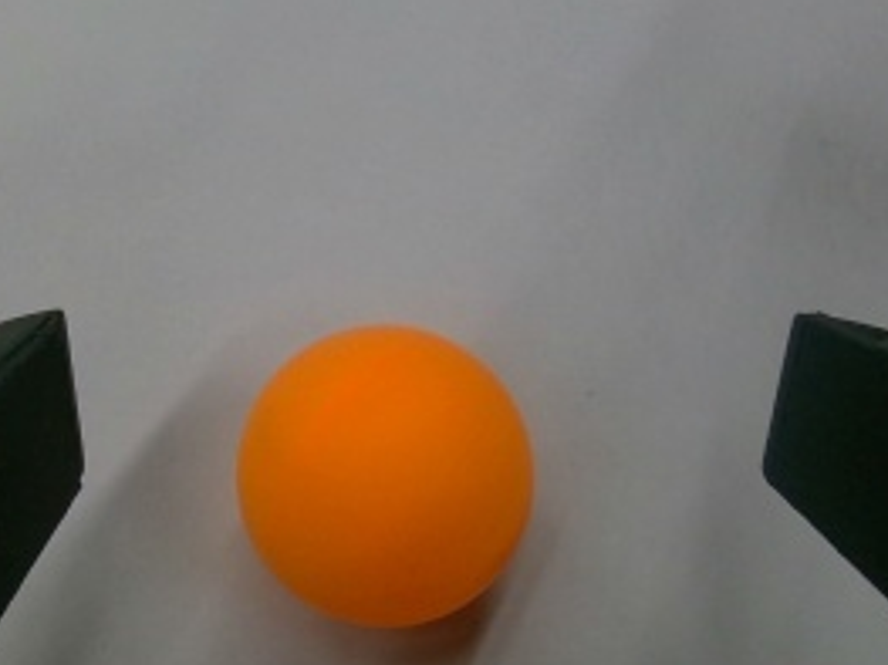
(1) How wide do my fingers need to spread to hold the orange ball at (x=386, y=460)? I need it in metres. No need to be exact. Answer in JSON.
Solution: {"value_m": 0.04}
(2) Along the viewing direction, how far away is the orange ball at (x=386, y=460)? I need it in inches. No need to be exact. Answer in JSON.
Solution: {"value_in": 3}
